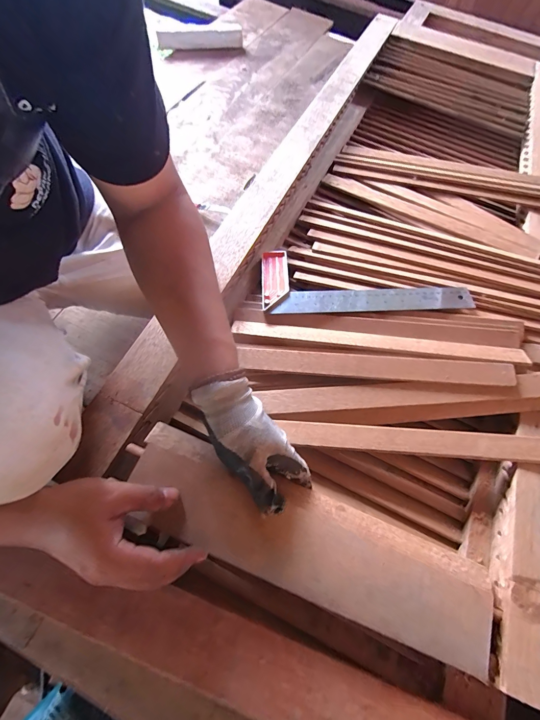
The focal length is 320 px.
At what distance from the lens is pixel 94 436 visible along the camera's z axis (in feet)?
1.167

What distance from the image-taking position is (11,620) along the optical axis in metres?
0.310

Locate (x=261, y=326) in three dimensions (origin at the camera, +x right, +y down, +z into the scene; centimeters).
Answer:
(-1.3, -4.8, 45.6)

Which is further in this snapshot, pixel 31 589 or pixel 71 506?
pixel 31 589

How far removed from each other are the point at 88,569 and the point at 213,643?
0.142 meters

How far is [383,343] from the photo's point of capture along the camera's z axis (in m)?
0.435

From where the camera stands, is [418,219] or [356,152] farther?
[356,152]

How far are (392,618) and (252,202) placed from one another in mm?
570

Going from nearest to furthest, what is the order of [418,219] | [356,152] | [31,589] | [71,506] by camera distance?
[71,506]
[31,589]
[418,219]
[356,152]

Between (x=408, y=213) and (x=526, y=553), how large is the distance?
1.705 ft

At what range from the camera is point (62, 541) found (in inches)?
10.45

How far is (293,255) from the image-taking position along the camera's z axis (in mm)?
543

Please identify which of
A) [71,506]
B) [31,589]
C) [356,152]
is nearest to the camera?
[71,506]

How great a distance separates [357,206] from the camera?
60.7 cm

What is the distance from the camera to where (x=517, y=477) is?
37.7 cm

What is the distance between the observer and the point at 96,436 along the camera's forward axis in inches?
14.00

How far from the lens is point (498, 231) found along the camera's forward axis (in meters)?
0.539

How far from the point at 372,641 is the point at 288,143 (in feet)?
2.496

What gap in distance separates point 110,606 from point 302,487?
0.218 metres

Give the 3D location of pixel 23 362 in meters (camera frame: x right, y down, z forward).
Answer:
(-0.157, 0.002, 0.206)

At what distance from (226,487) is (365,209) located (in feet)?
1.762

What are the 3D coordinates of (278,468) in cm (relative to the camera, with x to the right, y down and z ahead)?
(0.9, 11.1, 33.2)

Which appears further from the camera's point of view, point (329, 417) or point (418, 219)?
point (418, 219)
